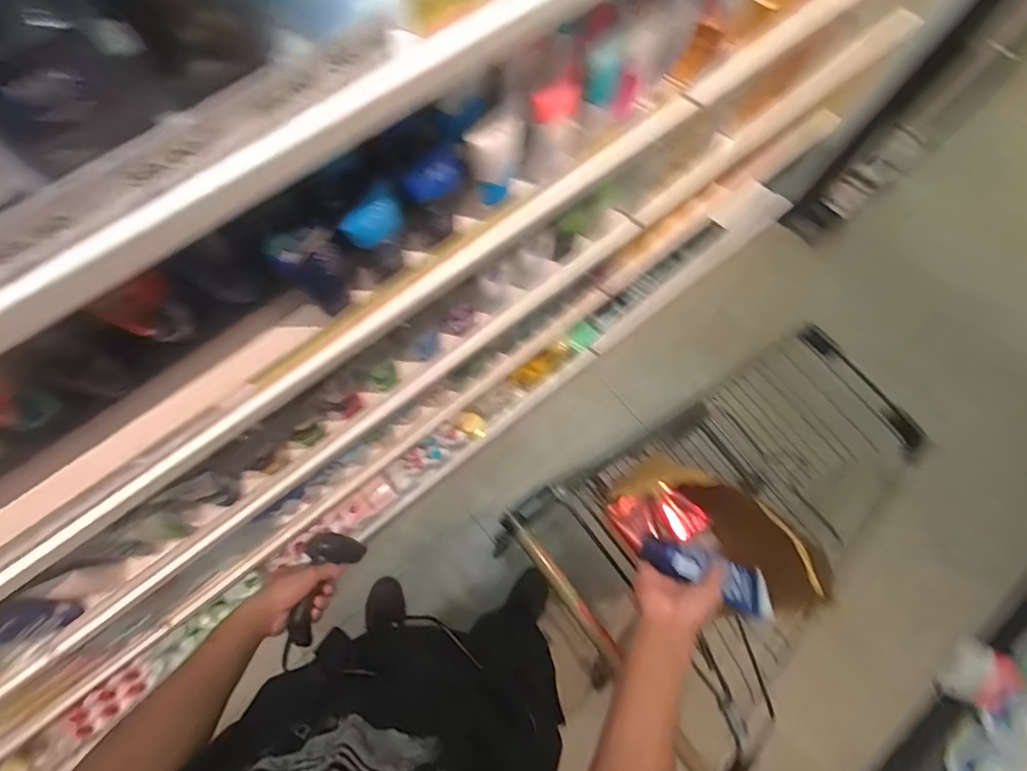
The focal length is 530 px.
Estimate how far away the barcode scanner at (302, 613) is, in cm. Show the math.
Opposite edges: (351, 537), (288, 642)
Real size ~ 19.1 cm
Size in pixels = sqrt((351 - 288)**2 + (642 - 537)**2) = 122 px
Depth = focal length * real size / size in pixels = 530 * 19.1 / 122 = 83.0 cm
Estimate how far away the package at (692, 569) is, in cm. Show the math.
Opposite edges: (643, 539), (772, 606)
Real size ~ 19.7 cm
Size in pixels = sqrt((772 - 643)**2 + (606 - 539)**2) = 145 px
Depth = focal length * real size / size in pixels = 530 * 19.7 / 145 = 72.0 cm
